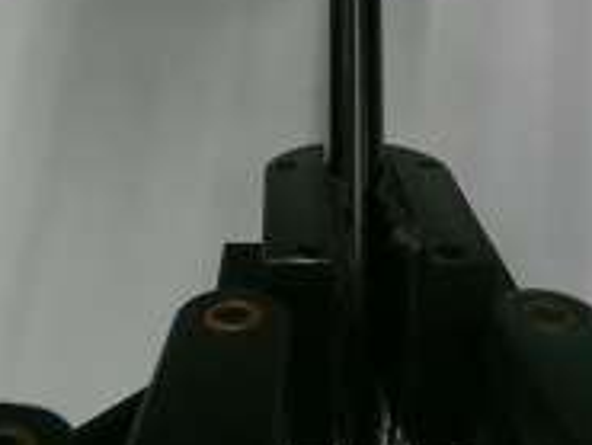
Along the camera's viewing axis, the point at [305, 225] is 83 mm out.
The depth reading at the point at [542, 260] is 142 mm.
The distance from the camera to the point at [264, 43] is 179 mm.
